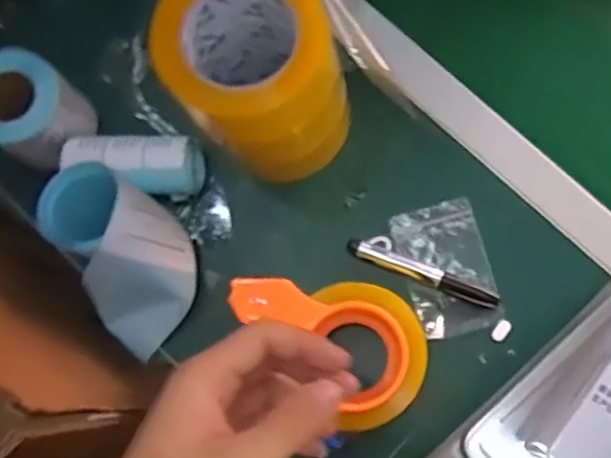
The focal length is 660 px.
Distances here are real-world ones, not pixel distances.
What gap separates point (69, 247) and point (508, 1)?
44.5cm

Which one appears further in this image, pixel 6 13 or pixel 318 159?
pixel 6 13

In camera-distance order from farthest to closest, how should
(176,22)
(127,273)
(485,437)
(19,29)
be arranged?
(19,29), (127,273), (176,22), (485,437)

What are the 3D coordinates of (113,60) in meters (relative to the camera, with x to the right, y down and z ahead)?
(-0.147, -0.132, 0.574)

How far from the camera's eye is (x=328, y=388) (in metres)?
0.307

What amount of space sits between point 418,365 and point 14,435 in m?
0.258

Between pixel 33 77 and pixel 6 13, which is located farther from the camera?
pixel 6 13

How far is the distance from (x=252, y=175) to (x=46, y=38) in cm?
22.9

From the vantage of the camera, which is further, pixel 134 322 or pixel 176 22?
pixel 134 322

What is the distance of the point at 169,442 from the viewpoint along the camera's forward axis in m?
0.284

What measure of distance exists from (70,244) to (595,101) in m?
0.490

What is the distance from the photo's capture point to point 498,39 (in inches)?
25.19

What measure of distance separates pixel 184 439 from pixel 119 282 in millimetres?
259

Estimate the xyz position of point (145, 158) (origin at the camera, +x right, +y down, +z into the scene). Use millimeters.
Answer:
(-119, -53, 551)

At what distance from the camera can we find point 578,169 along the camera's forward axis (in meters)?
0.651

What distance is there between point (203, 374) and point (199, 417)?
1.9 centimetres

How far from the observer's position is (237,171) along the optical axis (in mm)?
571

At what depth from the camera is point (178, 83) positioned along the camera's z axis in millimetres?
472

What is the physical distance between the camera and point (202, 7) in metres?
0.483

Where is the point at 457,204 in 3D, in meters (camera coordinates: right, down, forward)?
(0.128, -0.021, 0.549)

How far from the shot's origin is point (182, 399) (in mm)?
294

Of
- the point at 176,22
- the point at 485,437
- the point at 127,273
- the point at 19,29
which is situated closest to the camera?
the point at 485,437

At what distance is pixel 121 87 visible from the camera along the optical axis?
58.5cm
